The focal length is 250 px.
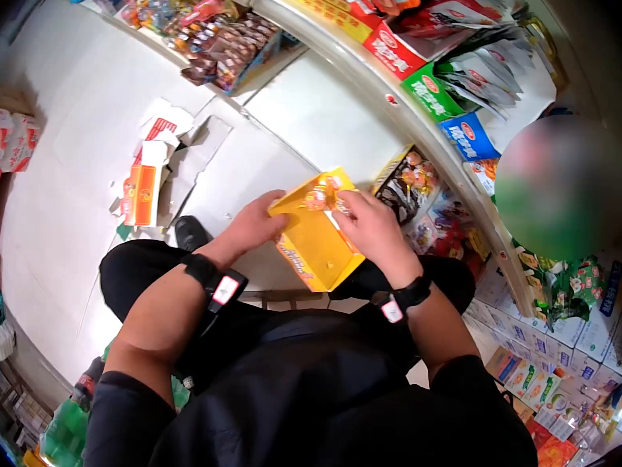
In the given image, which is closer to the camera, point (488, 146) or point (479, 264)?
point (488, 146)

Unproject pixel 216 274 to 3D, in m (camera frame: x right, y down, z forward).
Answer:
(-0.139, 0.059, 0.336)

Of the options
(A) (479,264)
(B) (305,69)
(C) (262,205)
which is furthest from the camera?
(A) (479,264)

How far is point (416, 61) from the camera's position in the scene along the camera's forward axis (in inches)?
7.99

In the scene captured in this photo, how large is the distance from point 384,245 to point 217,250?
0.816ft

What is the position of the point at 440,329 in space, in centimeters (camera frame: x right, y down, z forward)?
(20.5, 15.2, 32.7)

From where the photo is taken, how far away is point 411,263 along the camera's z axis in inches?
13.73

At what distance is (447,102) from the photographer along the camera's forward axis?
0.222 metres

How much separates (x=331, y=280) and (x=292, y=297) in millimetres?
429

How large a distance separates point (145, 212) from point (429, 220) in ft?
2.952

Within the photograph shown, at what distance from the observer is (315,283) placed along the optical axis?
475 millimetres

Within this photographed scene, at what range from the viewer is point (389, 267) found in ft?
1.173

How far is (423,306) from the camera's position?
336 mm

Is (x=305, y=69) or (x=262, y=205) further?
(x=305, y=69)

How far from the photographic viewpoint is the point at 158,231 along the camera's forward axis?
71.2 cm

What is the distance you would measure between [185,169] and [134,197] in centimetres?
20.3

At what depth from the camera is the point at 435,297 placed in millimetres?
335

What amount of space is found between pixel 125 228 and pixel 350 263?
0.709 m

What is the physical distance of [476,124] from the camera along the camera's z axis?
0.689ft

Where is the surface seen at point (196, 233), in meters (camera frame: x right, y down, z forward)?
(-0.385, -0.001, 0.760)

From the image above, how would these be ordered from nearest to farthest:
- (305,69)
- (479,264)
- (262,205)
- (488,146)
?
(488,146)
(262,205)
(305,69)
(479,264)

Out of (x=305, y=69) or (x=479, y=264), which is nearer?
(x=305, y=69)

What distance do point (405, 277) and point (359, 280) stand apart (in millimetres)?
321
